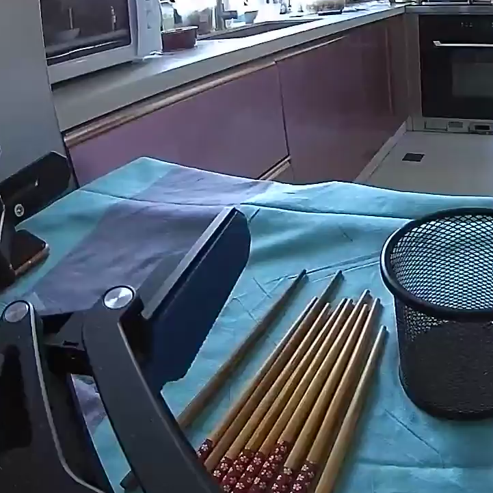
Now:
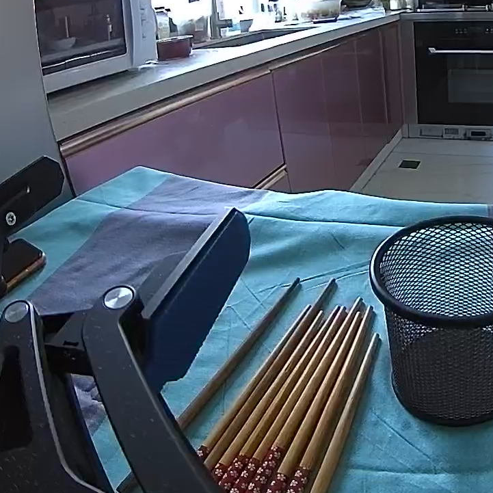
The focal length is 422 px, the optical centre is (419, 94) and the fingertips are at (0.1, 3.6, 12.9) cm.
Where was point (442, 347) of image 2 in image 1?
[452, 339]
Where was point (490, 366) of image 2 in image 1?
out of view
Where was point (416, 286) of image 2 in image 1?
[426, 277]
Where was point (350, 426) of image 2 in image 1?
[357, 420]
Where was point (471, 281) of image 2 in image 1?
[480, 274]
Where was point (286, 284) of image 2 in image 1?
[292, 275]
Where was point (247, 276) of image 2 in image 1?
[252, 268]
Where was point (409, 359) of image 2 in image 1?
[418, 352]
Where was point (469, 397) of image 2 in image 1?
[478, 391]
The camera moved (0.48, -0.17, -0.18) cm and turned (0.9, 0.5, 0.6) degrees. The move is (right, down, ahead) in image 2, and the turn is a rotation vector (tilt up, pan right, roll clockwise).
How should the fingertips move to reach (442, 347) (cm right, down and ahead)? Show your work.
In image 1: (452, 339)
Lens distortion: too large to triangulate
Depth ≈ 16.5 cm
Right of the camera ≈ 1.0 cm
Down from the camera ≈ 11.3 cm
From the fingertips = (right, down, depth) - fingertips = (1.0, 11.3, 16.5) - (0.1, 3.6, 12.9) = (0.9, 7.7, 3.6) cm
Between the fingers? no
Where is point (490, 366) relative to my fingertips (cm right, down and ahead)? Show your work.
In image 1: out of view, so can't triangulate
Depth ≈ 17.4 cm
Right of the camera ≈ 3.5 cm
Down from the camera ≈ 13.3 cm
From the fingertips = (right, down, depth) - fingertips = (3.5, 13.3, 17.4) - (0.1, 3.6, 12.9) = (3.4, 9.7, 4.5) cm
Between the fingers? no
